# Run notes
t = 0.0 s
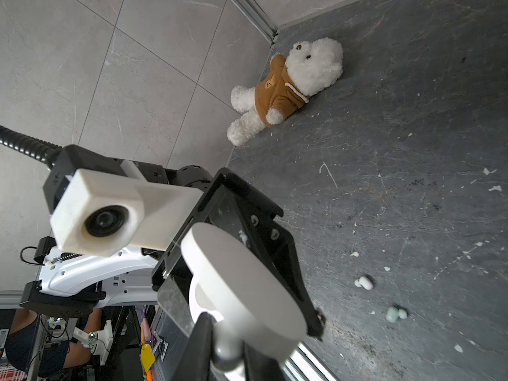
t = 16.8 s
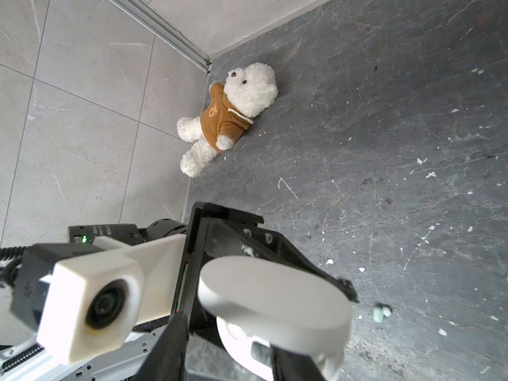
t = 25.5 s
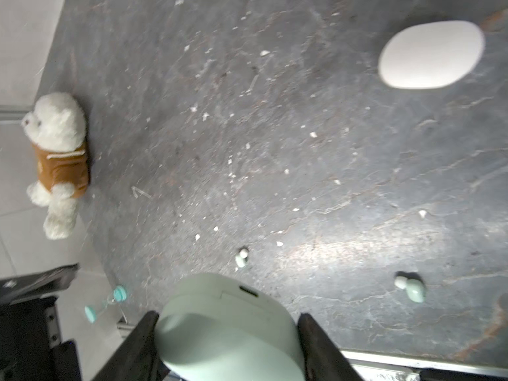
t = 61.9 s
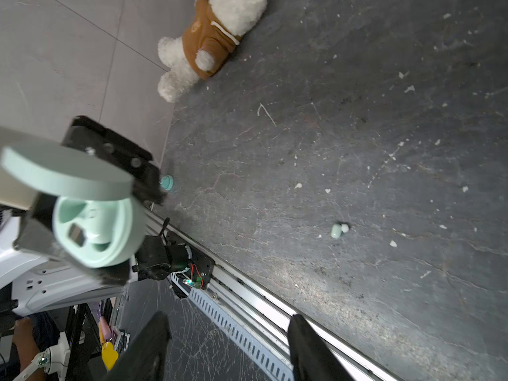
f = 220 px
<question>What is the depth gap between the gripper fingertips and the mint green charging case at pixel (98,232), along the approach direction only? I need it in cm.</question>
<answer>2.3 cm.</answer>
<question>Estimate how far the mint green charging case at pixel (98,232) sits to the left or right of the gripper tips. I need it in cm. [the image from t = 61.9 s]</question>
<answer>Left by 5.9 cm.</answer>
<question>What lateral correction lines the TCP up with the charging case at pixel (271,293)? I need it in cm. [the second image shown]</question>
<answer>Right by 1.6 cm.</answer>
